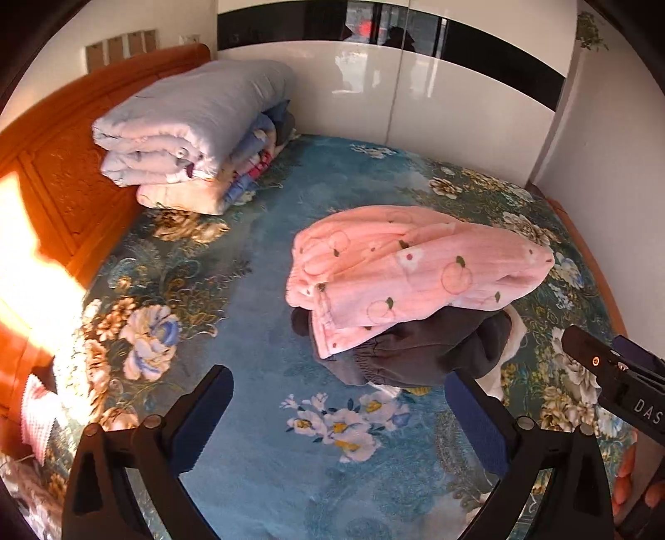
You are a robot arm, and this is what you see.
<question>Need the camera-distance difference: point [528, 314] minus point [487, 452]. Report lengths in inches. Digits only.</question>
<answer>21</answer>
<question>I need to know: is point [296, 409] over 7 inches from the camera? True or false?</question>
<answer>True.</answer>
<question>At what distance from the camera does point [323, 263] appear in inches? Digits only.</question>
<answer>18</answer>
